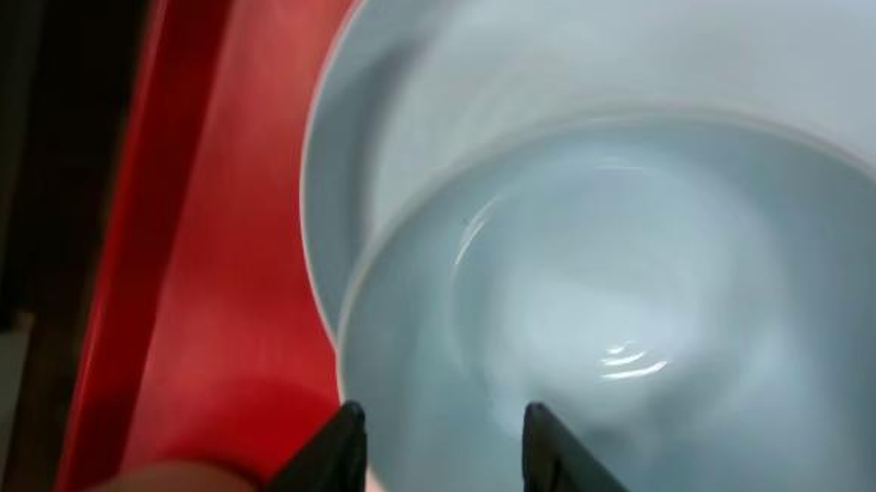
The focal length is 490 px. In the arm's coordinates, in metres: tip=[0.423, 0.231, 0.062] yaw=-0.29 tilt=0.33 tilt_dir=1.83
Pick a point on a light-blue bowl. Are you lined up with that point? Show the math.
Light-blue bowl: pixel (658, 275)
Where the gripper would land: (476, 333)
Gap right in the picture ≈ 0.050 m
Gap up in the picture ≈ 0.020 m
Picture right, in the arm's axes = (cos(yaw), sin(yaw)) = (cos(-0.29), sin(-0.29)) = (0.958, -0.286)
Picture up, in the arm's axes = (-sin(yaw), cos(yaw)) = (0.286, 0.958)
Move = gap right · picture right + gap up · picture up = 0.050 · (0.958, -0.286) + 0.020 · (0.286, 0.958) = (0.054, 0.005) m
Target = tip + move = (0.423, 0.231) + (0.054, 0.005) = (0.477, 0.236) m
Distance to move = √(0.054² + 0.005²) = 0.054 m
Lined up (within 0.02 m)? 0.054 ≥ 0.02, so no
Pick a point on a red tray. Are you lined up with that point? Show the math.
Red tray: pixel (207, 380)
Where the gripper would land: (476, 333)
Gap right in the picture ≈ -0.105 m
Gap up in the picture ≈ -0.030 m
Picture right, in the arm's axes = (cos(yaw), sin(yaw)) = (cos(-0.29), sin(-0.29)) = (0.958, -0.286)
Picture up, in the arm's axes = (-sin(yaw), cos(yaw)) = (0.286, 0.958)
Move = gap right · picture right + gap up · picture up = -0.105 · (0.958, -0.286) + (-0.030) · (0.286, 0.958) = (-0.109, 0.001) m
Target = tip + move = (0.423, 0.231) + (-0.109, 0.001) = (0.314, 0.232) m
Distance to move = √((-0.109)² + 0.001²) = 0.109 m
Lined up (within 0.02 m)? 0.109 ≥ 0.02, so no
